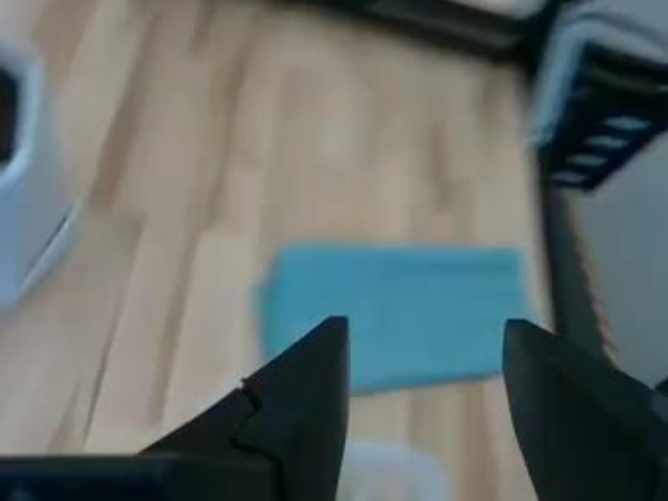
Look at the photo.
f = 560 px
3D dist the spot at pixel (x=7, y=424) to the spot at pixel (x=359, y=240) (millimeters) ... 320
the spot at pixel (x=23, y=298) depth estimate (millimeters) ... 433
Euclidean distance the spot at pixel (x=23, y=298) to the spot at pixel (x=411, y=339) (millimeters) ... 306
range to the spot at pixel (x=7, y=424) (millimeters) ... 396
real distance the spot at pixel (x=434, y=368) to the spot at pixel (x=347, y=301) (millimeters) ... 94
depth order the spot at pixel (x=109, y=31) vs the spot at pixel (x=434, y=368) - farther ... spot at pixel (x=109, y=31)
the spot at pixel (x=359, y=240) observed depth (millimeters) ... 554
